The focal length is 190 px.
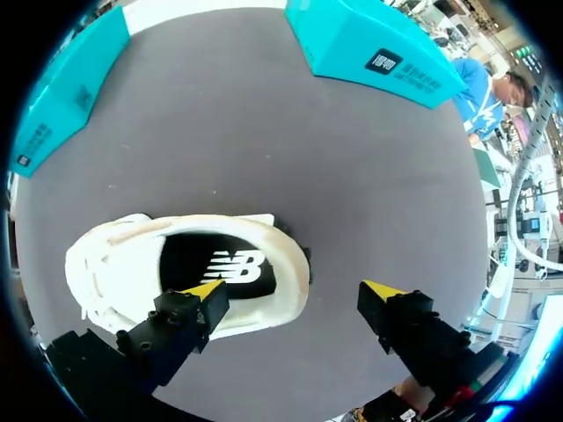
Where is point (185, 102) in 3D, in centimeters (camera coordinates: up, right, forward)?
(15.2, -14.6, 18.1)

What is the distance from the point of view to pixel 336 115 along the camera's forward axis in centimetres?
23.8

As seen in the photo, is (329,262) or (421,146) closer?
(329,262)

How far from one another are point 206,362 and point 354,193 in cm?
30.1

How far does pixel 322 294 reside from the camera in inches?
8.29

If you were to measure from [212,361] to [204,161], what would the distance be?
0.250 metres

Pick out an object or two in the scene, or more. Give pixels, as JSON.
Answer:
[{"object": "black insole", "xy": [224, 265]}]

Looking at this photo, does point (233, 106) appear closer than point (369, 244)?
Yes

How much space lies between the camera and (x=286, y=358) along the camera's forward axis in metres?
0.190

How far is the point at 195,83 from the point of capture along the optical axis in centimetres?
18.5

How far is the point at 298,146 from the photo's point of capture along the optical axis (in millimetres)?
217

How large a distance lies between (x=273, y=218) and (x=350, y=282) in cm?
13.0

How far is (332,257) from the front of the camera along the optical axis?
0.218m

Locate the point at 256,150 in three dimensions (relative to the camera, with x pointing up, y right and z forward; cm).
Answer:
(7.6, -4.4, 20.3)

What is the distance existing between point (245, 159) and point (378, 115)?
239 millimetres

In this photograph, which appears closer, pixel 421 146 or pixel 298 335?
pixel 298 335

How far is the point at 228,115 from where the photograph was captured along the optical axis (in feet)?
0.644

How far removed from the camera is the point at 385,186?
250 mm
